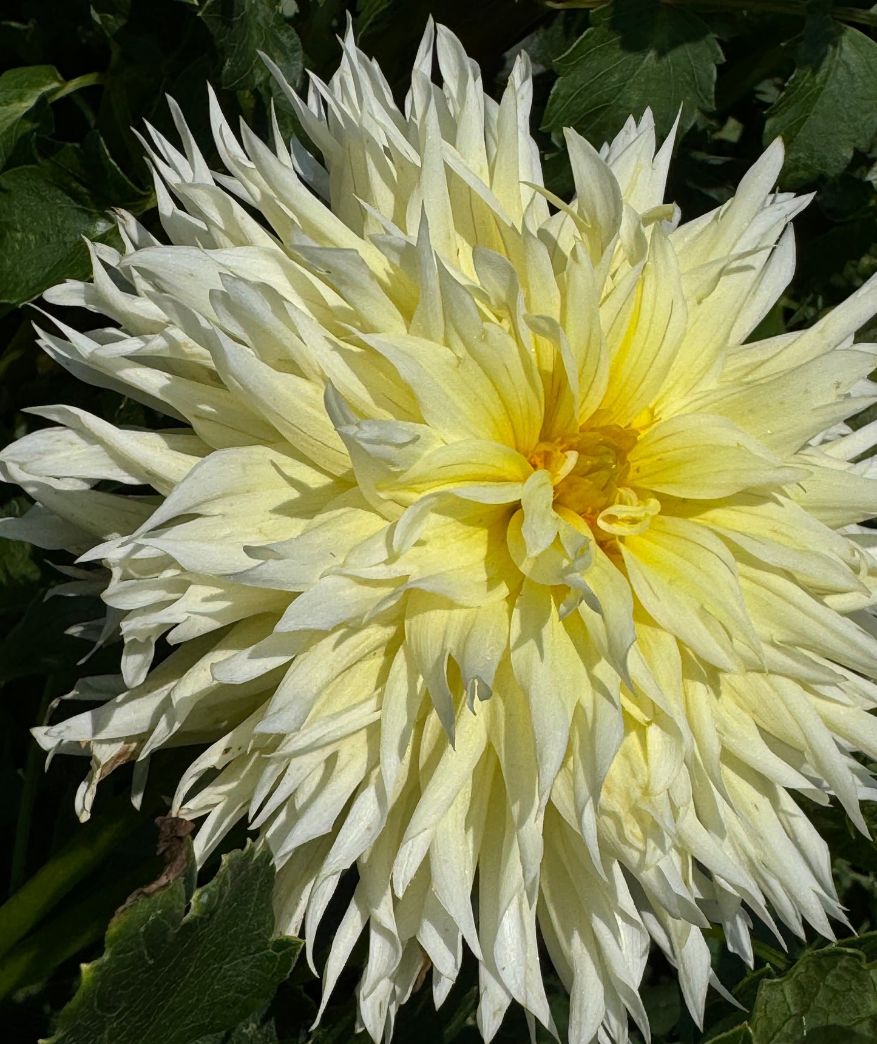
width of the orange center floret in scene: 1 inch
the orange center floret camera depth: 17 inches
